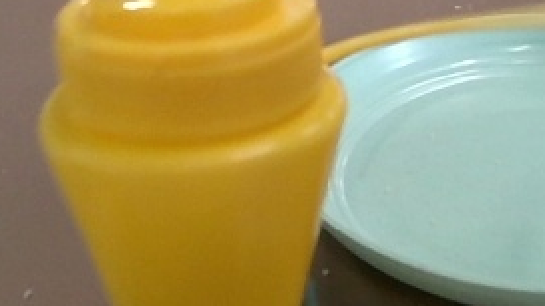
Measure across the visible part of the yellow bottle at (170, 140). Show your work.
Actual size ≈ 3.6 cm
Edges: (44, 113), (328, 174)
Size in the image = √((328 − 44)² + (174 − 113)²) = 290 px
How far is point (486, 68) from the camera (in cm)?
37.5
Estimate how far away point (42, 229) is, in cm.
32.1
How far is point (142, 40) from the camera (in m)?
0.086
